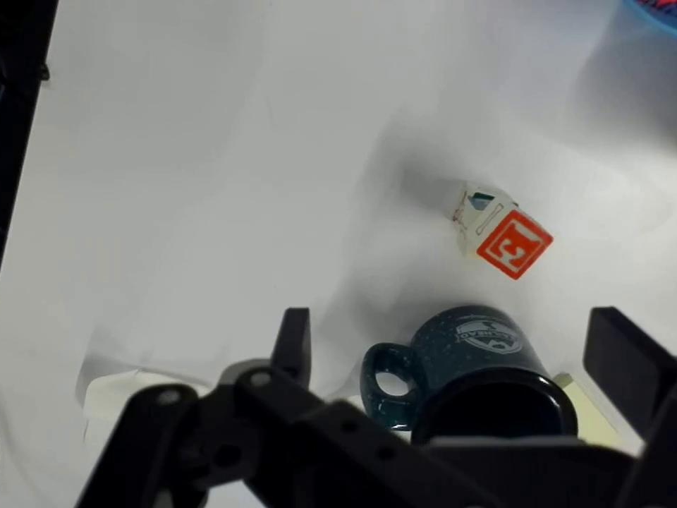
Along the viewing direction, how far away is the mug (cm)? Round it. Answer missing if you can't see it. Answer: 32 centimetres
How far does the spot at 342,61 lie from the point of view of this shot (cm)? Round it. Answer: 32 centimetres
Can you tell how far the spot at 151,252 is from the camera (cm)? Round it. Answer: 38 centimetres
